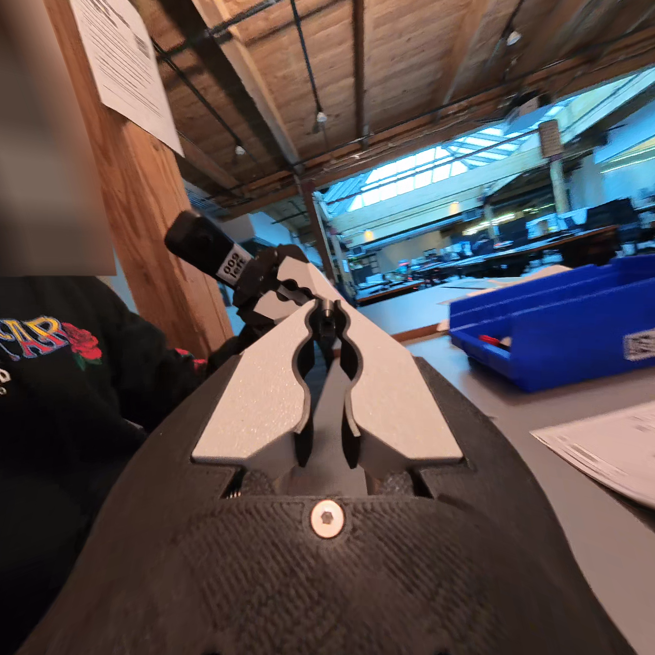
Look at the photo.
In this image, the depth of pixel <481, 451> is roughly 0.07 metres.
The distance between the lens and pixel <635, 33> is 3.83 metres.
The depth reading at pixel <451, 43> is 3.40 metres.
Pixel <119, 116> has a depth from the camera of 0.71 metres.
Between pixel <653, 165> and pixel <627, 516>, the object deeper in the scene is pixel <653, 165>.
